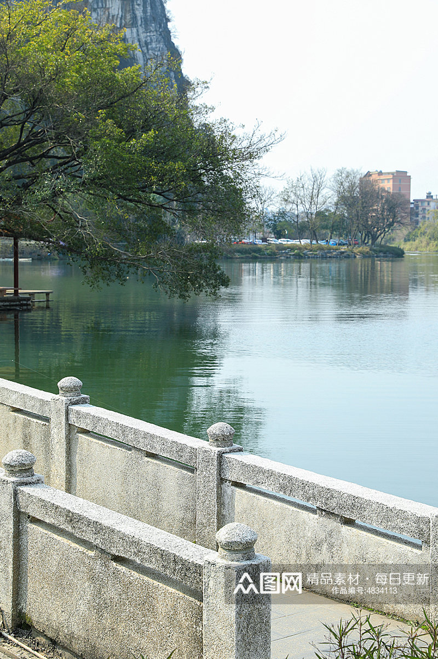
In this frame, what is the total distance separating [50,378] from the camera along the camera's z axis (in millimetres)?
18172

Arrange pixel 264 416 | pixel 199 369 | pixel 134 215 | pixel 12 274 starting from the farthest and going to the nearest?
1. pixel 12 274
2. pixel 134 215
3. pixel 199 369
4. pixel 264 416

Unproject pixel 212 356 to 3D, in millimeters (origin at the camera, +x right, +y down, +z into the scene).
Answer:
(-206, 823, 21844)

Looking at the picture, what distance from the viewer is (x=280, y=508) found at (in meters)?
5.77

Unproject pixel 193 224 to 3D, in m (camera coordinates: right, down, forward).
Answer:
(-0.93, -3.85, 26.64)

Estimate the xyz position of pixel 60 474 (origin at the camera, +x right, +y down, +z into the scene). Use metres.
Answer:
(-1.70, 1.56, 7.79)

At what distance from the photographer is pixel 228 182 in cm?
2575

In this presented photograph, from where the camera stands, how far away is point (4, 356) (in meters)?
21.3

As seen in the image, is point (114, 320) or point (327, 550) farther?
point (114, 320)

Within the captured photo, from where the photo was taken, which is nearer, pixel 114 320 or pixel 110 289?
pixel 114 320

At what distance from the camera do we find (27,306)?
3309cm

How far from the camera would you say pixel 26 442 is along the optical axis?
827 centimetres

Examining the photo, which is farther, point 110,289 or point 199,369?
point 110,289

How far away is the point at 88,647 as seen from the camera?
456 centimetres

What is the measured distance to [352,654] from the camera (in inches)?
153

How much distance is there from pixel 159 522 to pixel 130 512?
16.8 inches

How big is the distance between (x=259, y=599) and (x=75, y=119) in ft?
70.9

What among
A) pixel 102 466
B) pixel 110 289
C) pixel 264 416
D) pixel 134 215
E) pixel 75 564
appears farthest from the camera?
pixel 110 289

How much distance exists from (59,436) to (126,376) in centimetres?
1132

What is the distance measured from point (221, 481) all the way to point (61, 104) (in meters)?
19.4

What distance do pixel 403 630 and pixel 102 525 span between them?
2.16 m

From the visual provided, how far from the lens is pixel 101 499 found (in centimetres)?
738

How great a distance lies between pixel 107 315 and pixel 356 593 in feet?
90.3
